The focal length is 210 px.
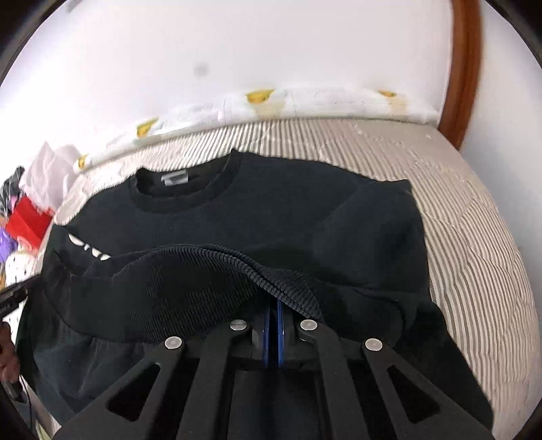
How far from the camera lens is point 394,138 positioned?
0.850 ft

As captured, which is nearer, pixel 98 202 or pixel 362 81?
pixel 98 202

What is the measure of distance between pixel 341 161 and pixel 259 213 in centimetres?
12.5

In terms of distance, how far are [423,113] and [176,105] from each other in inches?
18.75

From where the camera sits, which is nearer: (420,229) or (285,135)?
(420,229)

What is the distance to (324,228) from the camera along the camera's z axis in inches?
6.38

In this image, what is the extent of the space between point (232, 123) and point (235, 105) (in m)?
0.035

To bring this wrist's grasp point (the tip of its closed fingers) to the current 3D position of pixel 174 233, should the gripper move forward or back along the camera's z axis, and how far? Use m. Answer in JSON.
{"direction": "forward", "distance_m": 0.053}

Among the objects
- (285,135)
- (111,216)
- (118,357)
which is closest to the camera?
(118,357)

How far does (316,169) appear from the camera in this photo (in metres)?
0.208

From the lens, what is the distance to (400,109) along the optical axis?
272 millimetres

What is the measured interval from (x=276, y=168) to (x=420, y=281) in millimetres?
177

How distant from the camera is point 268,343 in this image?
0.073 metres

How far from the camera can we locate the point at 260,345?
0.234 ft

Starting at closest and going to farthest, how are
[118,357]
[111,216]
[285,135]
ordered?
[118,357] → [111,216] → [285,135]

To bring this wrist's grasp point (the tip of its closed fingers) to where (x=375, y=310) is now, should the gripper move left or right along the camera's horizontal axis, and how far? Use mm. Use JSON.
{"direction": "right", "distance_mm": 66}

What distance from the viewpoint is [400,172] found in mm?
213

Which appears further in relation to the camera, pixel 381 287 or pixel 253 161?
pixel 253 161

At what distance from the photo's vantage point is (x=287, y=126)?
0.301 metres

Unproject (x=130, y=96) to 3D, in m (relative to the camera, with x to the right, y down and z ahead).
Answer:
(-0.303, -0.284, 0.298)

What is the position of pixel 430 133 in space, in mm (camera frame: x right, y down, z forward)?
(281, -174, 268)

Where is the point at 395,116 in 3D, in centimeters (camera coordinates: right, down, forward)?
(21.2, -19.9, 28.0)

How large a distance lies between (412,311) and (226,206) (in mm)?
182

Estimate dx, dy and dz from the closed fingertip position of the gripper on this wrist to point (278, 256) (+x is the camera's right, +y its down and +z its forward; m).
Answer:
(0.003, -0.017, 0.027)

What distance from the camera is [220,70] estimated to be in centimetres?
28.7

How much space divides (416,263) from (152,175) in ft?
1.045

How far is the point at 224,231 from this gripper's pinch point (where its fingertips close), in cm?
7.3
